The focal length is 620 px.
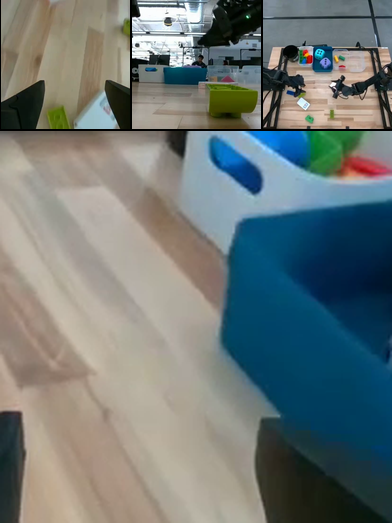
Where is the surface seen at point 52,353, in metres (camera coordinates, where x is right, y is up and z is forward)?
(-0.073, -0.013, 0.307)

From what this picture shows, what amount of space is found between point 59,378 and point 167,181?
247 mm

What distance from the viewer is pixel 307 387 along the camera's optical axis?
290 millimetres

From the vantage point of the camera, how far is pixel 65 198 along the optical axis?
1.423ft

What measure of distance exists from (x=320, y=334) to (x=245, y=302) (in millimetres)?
54

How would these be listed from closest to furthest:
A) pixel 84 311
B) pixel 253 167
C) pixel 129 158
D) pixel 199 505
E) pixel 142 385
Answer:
1. pixel 199 505
2. pixel 142 385
3. pixel 84 311
4. pixel 253 167
5. pixel 129 158

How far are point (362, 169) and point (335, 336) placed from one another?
276 millimetres

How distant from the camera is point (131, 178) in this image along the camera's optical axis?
48.2 centimetres

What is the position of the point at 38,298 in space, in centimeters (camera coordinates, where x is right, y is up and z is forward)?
(-8.8, 1.6, 33.8)

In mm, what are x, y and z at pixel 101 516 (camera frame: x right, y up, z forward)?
(-38, -75, 242)

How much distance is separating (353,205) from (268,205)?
0.046 m

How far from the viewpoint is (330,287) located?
392 mm

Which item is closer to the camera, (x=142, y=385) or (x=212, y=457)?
(x=212, y=457)

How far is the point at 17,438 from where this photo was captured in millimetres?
94

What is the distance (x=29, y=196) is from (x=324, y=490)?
1.253 ft

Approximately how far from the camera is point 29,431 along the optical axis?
0.265 metres

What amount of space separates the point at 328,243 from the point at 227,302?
7.6 cm

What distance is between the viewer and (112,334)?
0.331 m

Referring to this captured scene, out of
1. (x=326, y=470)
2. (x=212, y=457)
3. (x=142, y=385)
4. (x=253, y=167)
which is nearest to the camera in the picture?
(x=326, y=470)

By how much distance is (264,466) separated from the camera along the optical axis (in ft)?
0.348

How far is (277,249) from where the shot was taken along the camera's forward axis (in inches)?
13.53

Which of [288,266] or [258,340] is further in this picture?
[288,266]

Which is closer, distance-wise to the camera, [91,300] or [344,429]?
[344,429]
